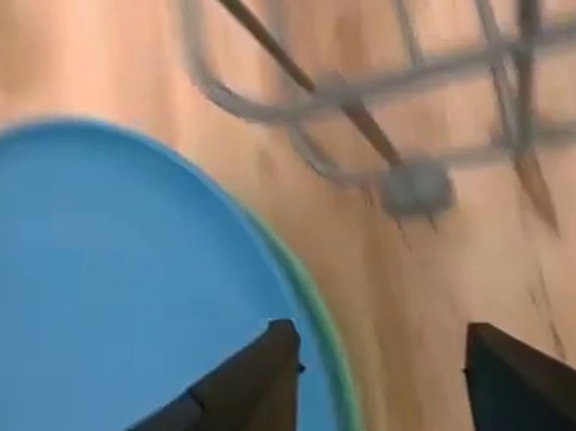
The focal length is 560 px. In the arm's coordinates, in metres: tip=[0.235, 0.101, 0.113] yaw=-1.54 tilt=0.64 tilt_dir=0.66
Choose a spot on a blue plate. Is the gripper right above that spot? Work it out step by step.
Blue plate: pixel (63, 275)
Going straight down, the gripper lands at: (482, 333)
Offset right in the image ≈ -0.147 m
Offset up in the image ≈ 0.022 m
Image right, in the arm's axes = (cos(yaw), sin(yaw)) = (cos(-1.54), sin(-1.54)) = (0.031, -1.000)
Image up, in the arm's axes = (-sin(yaw), cos(yaw)) = (1.000, 0.031)
Move = offset right × image right + offset up × image up = -0.147 × (0.031, -1.000) + 0.022 × (1.000, 0.031) = (0.017, 0.148) m
Target = tip + move = (0.235, 0.101) + (0.017, 0.148) = (0.252, 0.249) m
Distance to move = √(0.017² + 0.148²) = 0.149 m
Lined up (within 0.02 m)? 0.149 ≥ 0.02, so no
